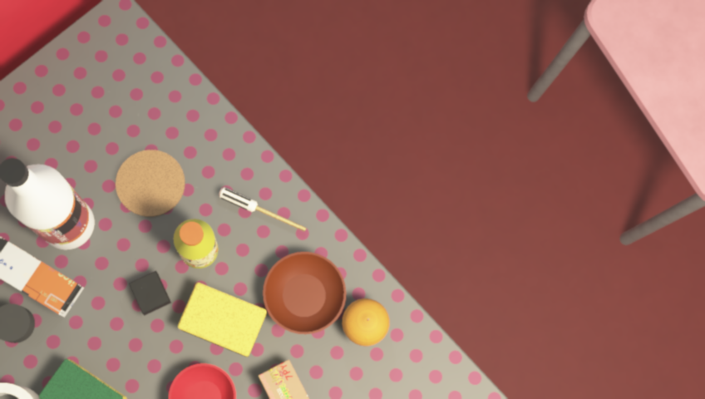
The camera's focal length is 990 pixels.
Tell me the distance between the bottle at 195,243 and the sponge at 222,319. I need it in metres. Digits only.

0.13

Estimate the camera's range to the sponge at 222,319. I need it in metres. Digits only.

1.36

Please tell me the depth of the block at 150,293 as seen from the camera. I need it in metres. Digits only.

1.37

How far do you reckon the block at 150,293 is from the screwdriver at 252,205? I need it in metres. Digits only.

0.19

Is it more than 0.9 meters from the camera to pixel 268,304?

Yes

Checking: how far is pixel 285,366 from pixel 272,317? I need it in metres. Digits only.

0.07

